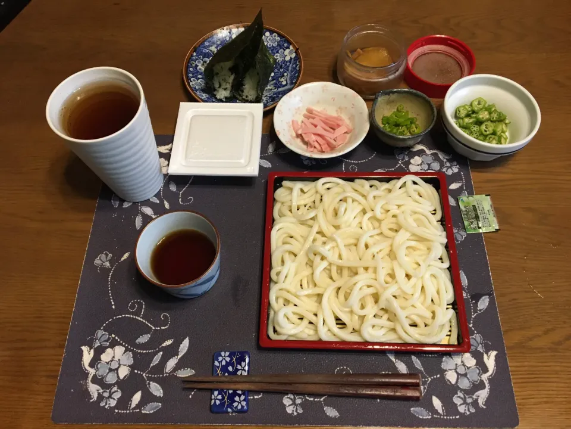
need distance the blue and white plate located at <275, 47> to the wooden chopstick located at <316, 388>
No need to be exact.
46 centimeters
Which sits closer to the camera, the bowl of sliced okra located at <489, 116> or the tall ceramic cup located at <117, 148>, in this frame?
the tall ceramic cup
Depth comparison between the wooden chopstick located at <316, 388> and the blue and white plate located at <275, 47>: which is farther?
the blue and white plate
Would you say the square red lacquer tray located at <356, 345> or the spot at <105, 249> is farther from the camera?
the spot at <105, 249>
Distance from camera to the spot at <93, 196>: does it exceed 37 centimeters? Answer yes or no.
yes
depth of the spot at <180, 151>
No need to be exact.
61 centimeters
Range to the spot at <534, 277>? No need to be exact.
57 centimeters
